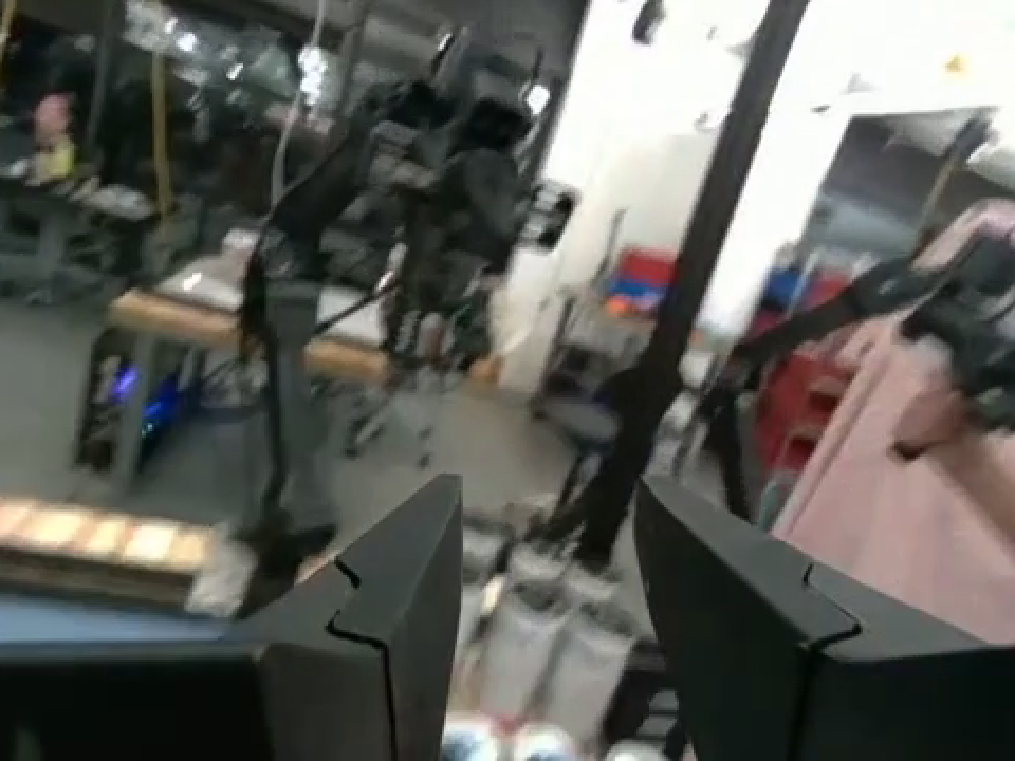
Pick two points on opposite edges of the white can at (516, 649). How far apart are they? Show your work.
Actual size ≈ 6.2 cm
Opposite edges: (486, 637), (549, 662)
Size in the image = √((549 − 486)² + (662 − 637)²) = 68 px
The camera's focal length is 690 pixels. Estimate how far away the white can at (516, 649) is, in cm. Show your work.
Distance from the camera = focal length × actual size ÷ size in the image = 690 × 6.2 ÷ 68 = 62.9 cm
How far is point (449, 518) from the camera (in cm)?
8.8
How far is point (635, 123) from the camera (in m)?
4.291
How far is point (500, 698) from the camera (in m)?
0.635
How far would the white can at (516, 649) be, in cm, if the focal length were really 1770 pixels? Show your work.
Distance from the camera = focal length × actual size ÷ size in the image = 1770 × 6.2 ÷ 68 = 161.4 cm
